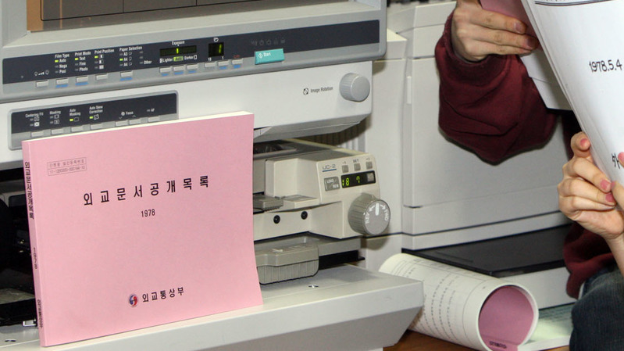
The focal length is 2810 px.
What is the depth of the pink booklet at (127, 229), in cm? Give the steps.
Edges: (29, 243), (252, 216)
Real span ≈ 21.0 cm
Span in the image = √((252 - 29)² + (243 - 216)²) = 225 px
Distance = focal length × real span / span in the image = 2810 × 21.0 / 225 = 262.3 cm
